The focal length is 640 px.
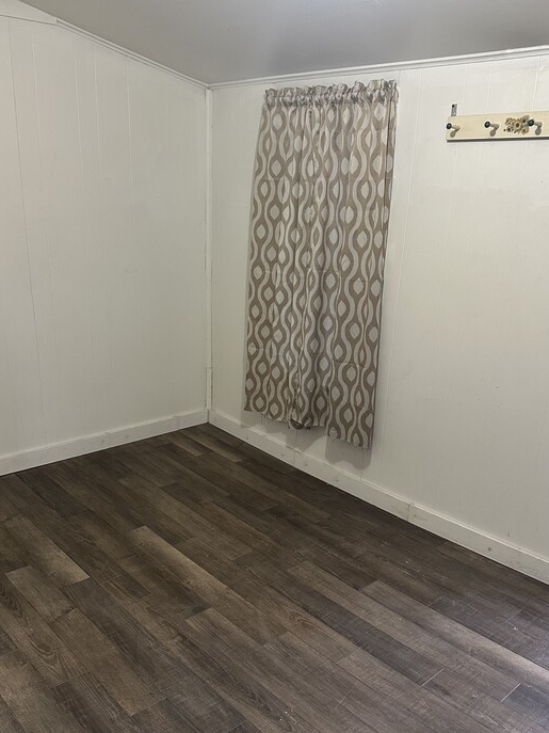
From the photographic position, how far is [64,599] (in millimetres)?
2308

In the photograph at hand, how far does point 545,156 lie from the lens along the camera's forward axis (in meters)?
2.36

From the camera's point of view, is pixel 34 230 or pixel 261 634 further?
pixel 34 230

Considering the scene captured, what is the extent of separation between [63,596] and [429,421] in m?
1.66

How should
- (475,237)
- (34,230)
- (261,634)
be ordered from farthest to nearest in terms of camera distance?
(34,230)
(475,237)
(261,634)

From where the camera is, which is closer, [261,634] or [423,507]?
[261,634]

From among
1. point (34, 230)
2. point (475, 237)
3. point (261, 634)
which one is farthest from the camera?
point (34, 230)

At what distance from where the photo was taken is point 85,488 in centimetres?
316

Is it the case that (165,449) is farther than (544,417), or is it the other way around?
(165,449)

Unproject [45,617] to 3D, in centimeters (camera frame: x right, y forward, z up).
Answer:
(-81, 221, -88)

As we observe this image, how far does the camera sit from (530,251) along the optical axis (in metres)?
2.44

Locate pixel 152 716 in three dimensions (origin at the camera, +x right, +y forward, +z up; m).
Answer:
(-0.35, 1.81, -1.01)

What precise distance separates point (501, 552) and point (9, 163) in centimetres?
279

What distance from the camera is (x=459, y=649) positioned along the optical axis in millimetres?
2161

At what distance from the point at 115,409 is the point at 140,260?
0.85 metres

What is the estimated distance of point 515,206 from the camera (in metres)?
2.46

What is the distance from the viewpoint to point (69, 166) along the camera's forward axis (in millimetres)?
3183

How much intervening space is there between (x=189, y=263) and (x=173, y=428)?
1005 mm

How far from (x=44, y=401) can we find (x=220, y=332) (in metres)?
1.12

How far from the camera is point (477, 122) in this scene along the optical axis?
2510 millimetres

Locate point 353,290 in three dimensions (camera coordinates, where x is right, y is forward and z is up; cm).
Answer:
(36, 295, 34)

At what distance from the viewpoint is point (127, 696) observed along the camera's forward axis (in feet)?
6.16

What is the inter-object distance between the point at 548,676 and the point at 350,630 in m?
0.63
